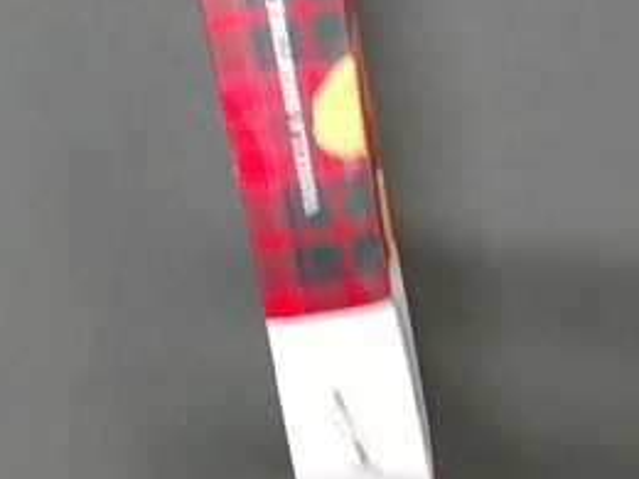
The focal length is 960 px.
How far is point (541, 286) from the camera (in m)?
0.378
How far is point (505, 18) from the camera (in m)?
0.355
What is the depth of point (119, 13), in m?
0.356
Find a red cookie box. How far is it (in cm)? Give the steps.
Location: (328, 234)
Edges: (251, 239), (388, 211)
Size in pixels = √((388 - 251)² + (239 - 211)²) = 140 px
True size ≈ 4.1 cm
Depth = focal length · true size / size in pixels = 960 · 4.1 / 140 = 28.1 cm
